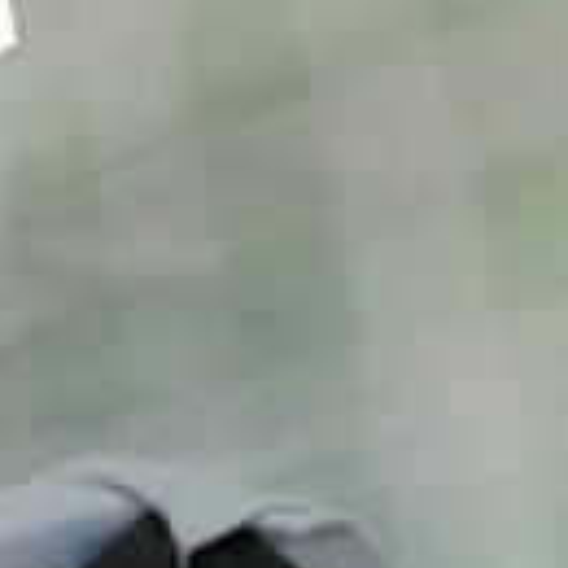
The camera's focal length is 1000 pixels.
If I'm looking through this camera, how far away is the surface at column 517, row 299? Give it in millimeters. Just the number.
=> 277
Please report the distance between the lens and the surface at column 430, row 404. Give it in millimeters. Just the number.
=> 285
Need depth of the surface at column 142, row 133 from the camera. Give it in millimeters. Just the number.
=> 336
